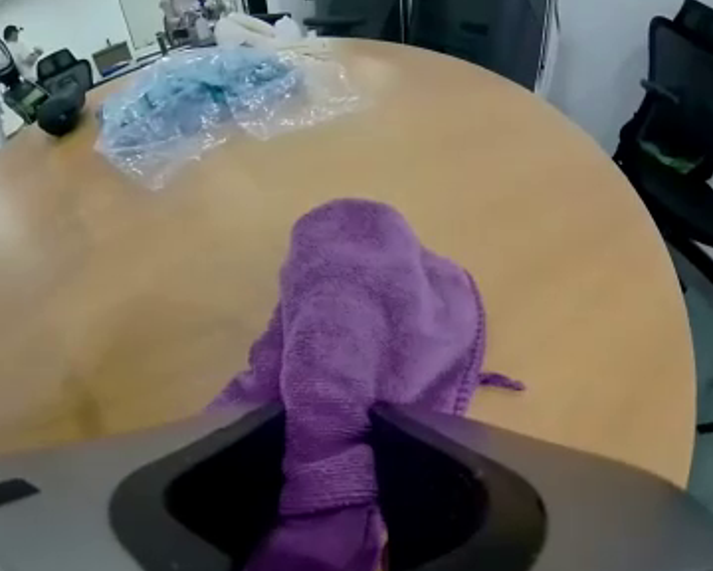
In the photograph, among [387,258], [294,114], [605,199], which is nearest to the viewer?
[387,258]

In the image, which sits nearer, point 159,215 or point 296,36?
point 159,215

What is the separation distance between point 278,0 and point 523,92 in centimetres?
220.7

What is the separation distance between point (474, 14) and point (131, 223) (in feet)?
4.406

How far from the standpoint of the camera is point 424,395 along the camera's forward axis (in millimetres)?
110

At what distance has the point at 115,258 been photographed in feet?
0.520

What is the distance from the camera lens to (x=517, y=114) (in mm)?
285

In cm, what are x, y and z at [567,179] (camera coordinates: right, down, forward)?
(17.8, -8.4, 21.4)

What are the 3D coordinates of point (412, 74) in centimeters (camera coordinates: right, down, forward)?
(8.2, -28.5, 34.9)

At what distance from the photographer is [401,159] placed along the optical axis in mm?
219

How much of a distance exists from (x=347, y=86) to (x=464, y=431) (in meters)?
0.330

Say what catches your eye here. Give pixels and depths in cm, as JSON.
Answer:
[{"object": "cloth", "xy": [371, 302], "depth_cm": 11.0}]

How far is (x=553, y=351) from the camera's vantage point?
13.1 centimetres

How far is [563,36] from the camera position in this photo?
108.0cm

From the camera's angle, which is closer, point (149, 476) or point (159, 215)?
point (149, 476)

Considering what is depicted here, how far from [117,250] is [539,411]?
0.253 m

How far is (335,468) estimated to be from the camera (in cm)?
9.3

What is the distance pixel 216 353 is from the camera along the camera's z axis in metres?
0.128
